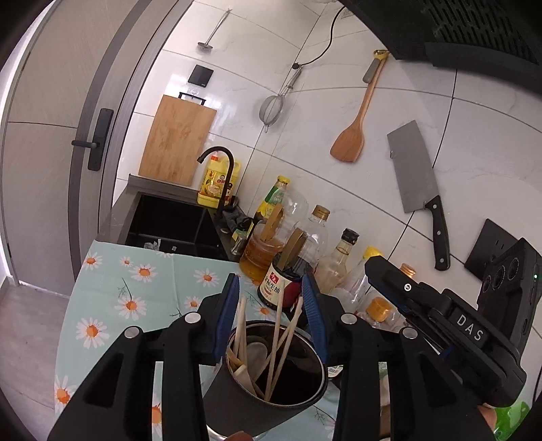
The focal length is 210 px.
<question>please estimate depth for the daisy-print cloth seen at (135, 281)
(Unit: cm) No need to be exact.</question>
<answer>36 centimetres</answer>
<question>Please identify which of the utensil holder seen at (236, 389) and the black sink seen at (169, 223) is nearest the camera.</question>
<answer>the utensil holder</answer>
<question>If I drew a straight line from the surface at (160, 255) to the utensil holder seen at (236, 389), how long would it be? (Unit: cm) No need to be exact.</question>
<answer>44 centimetres</answer>
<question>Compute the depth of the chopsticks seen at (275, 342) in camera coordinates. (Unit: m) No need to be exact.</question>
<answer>0.20 metres</answer>
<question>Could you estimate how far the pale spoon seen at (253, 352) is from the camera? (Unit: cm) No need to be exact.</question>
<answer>21 centimetres</answer>
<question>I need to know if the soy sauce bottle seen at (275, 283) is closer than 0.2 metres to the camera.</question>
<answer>no</answer>
